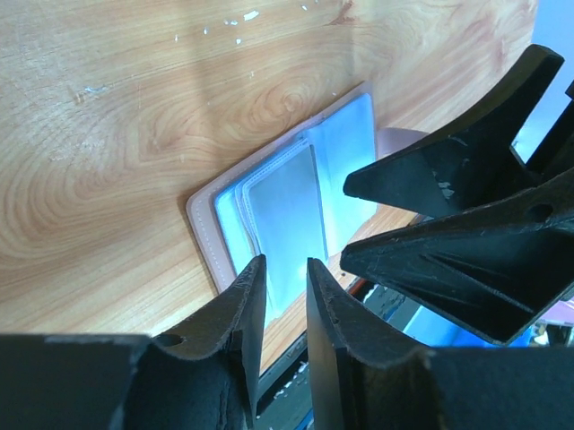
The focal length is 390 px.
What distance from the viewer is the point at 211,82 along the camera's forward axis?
165mm

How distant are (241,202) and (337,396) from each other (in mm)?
133

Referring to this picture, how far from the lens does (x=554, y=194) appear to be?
5.31 inches

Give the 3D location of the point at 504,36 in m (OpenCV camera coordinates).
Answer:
(0.267, -0.220, 0.472)

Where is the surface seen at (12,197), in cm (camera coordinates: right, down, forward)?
(-8.6, -0.5, 12.0)

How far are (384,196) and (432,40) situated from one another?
0.577 feet

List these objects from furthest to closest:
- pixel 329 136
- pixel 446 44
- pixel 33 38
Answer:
1. pixel 446 44
2. pixel 329 136
3. pixel 33 38

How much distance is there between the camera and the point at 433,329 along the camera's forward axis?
57.7 cm

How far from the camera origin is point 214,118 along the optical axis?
172 mm

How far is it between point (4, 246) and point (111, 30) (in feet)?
0.259

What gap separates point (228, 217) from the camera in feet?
0.595

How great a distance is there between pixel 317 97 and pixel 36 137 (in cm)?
14.6

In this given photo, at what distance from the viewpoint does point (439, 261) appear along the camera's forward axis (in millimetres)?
163

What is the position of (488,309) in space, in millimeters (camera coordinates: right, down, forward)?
(90, 42, 171)

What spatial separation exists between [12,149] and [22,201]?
0.017 metres

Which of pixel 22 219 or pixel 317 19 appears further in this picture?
pixel 317 19

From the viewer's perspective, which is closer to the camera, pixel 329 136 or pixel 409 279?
pixel 409 279

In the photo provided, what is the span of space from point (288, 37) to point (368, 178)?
0.283 feet

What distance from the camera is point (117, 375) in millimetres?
32

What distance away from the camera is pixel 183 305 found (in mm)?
187

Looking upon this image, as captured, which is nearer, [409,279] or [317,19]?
[409,279]

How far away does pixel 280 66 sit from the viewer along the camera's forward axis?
0.637ft

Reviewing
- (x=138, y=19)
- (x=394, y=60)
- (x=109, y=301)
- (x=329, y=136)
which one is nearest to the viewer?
(x=138, y=19)
